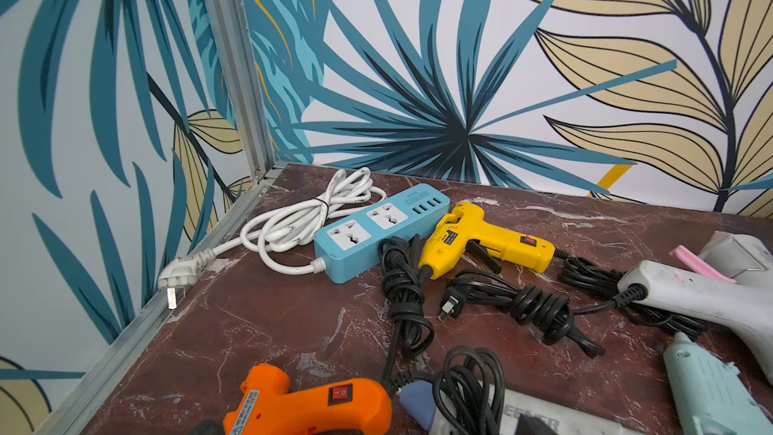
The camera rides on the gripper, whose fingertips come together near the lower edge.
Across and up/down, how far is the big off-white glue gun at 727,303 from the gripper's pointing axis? right 280 millimetres and down 49 millimetres
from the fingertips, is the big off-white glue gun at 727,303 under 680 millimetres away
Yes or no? yes
